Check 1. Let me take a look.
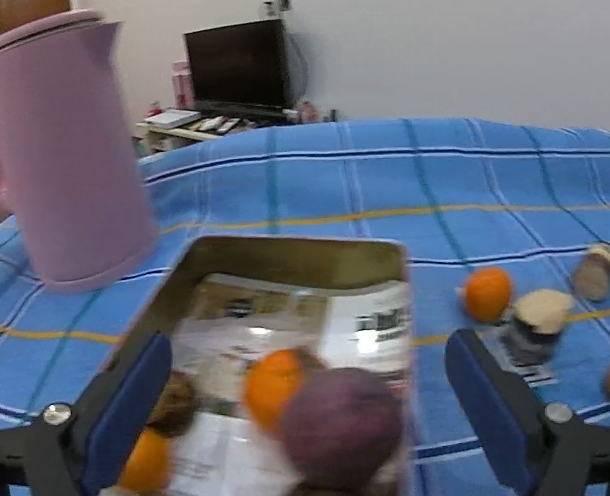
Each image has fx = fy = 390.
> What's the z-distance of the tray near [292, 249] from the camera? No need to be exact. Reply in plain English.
Close to 26 cm.
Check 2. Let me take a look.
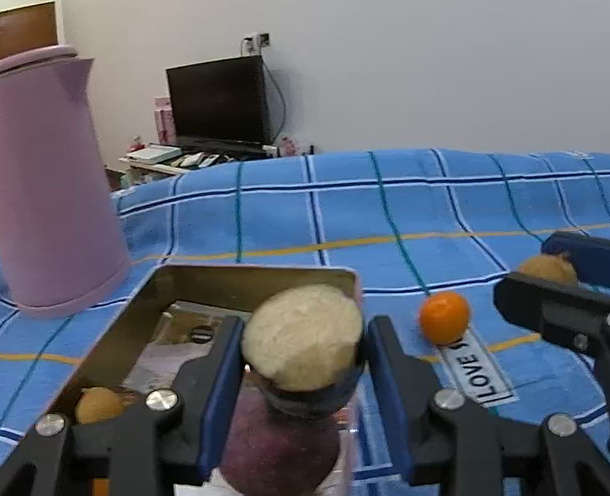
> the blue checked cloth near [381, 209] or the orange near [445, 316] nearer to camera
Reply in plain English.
Looks like the orange.
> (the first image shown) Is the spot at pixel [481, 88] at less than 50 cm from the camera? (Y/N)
N
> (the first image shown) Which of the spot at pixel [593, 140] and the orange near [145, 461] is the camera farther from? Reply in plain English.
the spot at pixel [593, 140]
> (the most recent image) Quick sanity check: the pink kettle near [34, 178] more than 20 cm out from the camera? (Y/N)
Y
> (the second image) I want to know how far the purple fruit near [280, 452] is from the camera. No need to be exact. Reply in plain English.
About 12 cm.
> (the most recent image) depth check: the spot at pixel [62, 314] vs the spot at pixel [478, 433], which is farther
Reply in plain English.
The spot at pixel [62, 314] lies farther out.
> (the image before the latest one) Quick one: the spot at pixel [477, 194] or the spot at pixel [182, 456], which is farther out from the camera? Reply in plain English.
Looks like the spot at pixel [477, 194].
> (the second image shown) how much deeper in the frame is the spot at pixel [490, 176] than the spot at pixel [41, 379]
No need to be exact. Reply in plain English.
Something like 19 cm.
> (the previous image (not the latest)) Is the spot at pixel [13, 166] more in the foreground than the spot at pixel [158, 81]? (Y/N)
Y
